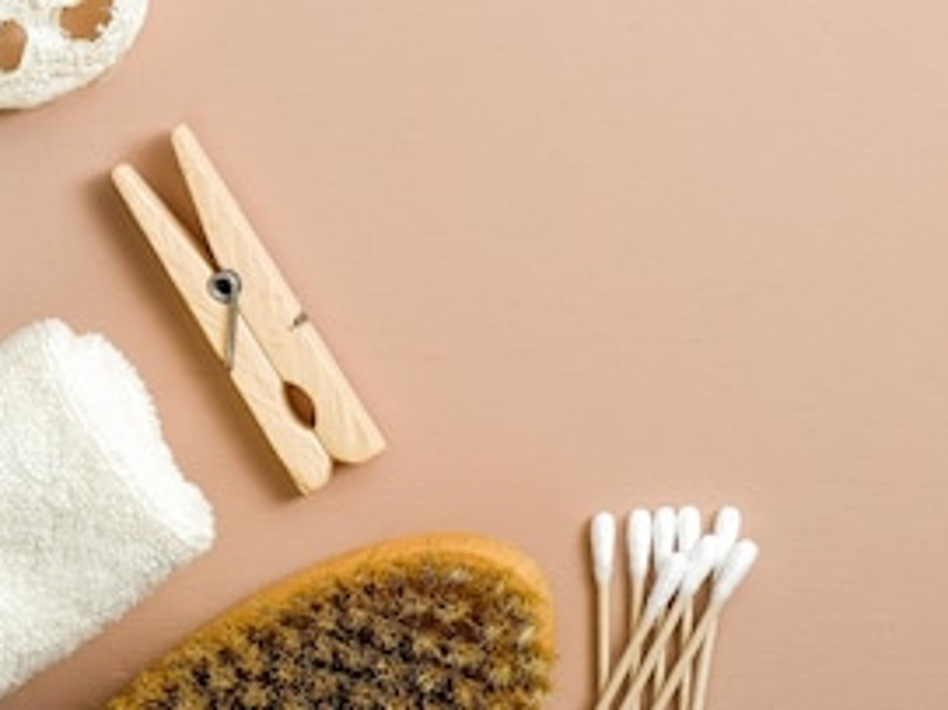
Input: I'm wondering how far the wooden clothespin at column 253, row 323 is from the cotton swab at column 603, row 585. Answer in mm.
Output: 87 millimeters.
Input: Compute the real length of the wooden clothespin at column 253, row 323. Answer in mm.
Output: 72 millimeters.
